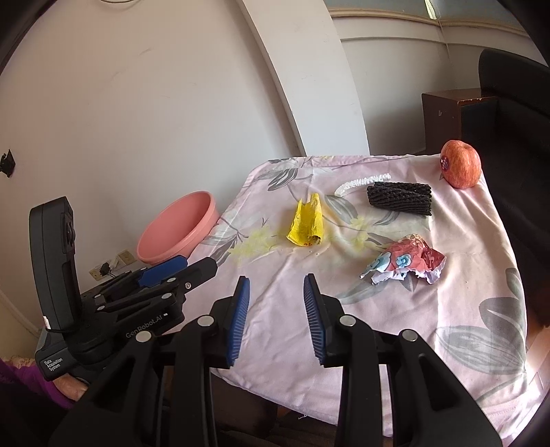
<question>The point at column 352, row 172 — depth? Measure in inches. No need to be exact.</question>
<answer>15 in</answer>
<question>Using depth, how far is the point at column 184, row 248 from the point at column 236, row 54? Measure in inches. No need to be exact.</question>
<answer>27 in</answer>
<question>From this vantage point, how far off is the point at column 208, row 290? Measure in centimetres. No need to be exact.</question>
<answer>29 cm</answer>
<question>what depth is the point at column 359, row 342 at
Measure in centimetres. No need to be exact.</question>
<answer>6 cm</answer>
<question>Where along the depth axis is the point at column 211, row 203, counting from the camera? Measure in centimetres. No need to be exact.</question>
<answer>42 cm</answer>
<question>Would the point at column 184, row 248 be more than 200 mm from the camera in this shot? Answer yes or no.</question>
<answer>yes</answer>
